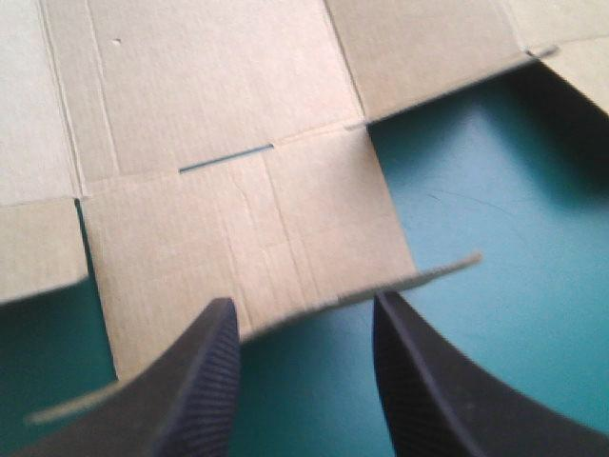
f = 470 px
how far is the box at (218, 94) off the gripper centerline, left or right in meters?
Left 0.051 m.

Along the viewing direction, how far away is the box at (218, 94) in meters?
0.296 m.

In the picture from the camera on the wrist, what's the up/down difference between the box at (218, 94) and the gripper's direction line in meters?
Up 0.032 m.

